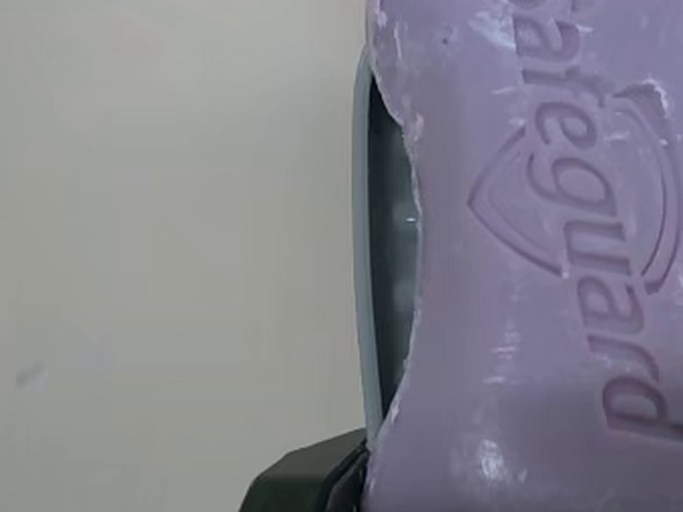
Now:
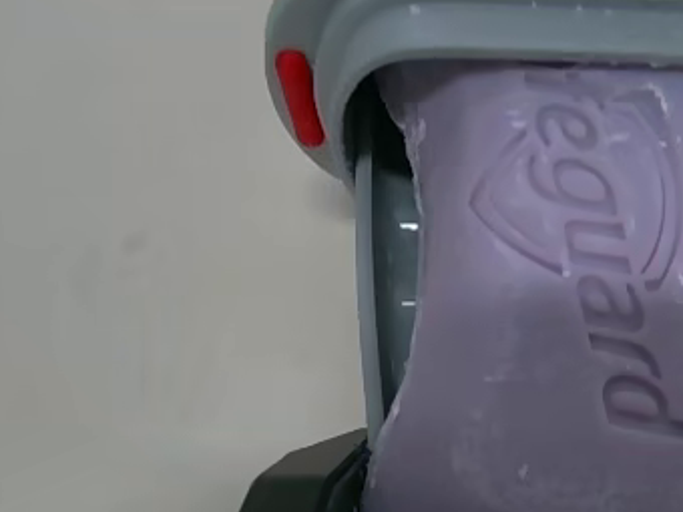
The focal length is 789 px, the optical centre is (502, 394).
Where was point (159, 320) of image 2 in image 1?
[23, 461]
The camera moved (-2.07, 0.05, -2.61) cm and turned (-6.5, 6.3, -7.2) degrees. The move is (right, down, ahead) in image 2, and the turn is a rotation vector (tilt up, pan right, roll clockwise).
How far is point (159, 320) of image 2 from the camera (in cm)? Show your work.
Match in image 1: (23, 461)
Lens distortion: small
Without the rotation = (23, 461) rotated by (6.5, -6.3, 7.2) degrees = (-105, 302)
Disparity in x = -105 − 159 = -264 px
Pixels from centre = -105 − 502 = -607 px
Depth = (focal length × move right − pixels from centre × move ahead) ÷ disparity = (789 × (-2.07) − (-607) × (-2.61)) ÷ (-264) = (-1633.23 − 1584.27) ÷ (-264) = -3217.5 ÷ (-264) = 12.2 cm
